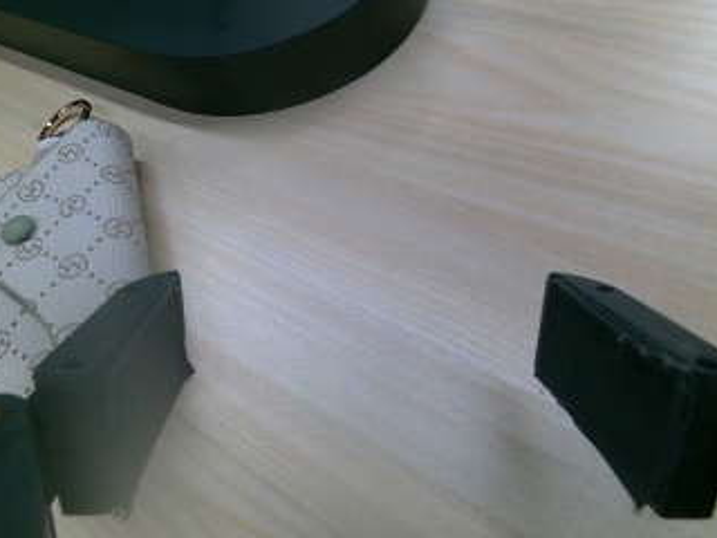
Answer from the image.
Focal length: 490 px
front-most of the surface at (16,214), the surface at (659,409): surface at (659,409)
spatial distance the surface at (659,409) to the surface at (202,487) (centimetres): 11.1
the surface at (3,418) depth (from camera) (centimetres): 5.8
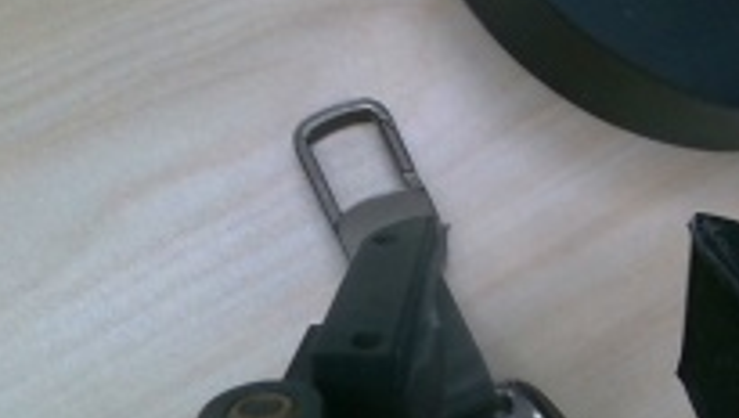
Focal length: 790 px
spatial distance the tray wall at (574,52) to the surface at (156,45) (centimetres): 8.7
the tray wall at (574,52) depth (from camera) (centimetres): 15.5
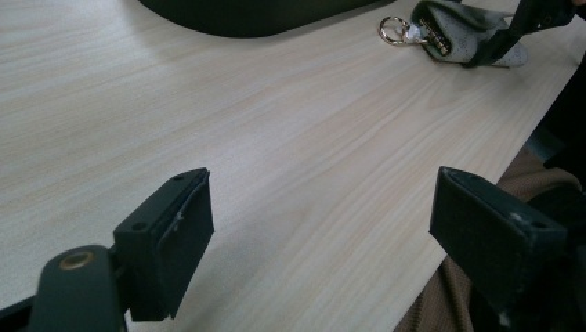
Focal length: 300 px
spatial distance the pouch at (456,35) to the surface at (395,274) (centimetres): 21.5
the surface at (270,165) depth (from camera) (centimetres): 16.7
